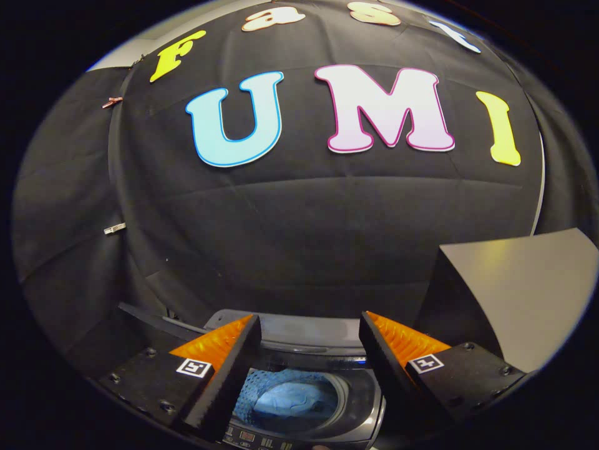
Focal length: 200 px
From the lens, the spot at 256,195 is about 55.3 centimeters away.
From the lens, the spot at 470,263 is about 13.6 centimeters away.
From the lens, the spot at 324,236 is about 56.1 centimeters away.
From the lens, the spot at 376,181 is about 48.0 centimeters away.
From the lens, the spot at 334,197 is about 51.5 centimeters away.
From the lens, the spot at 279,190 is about 53.6 centimeters away.
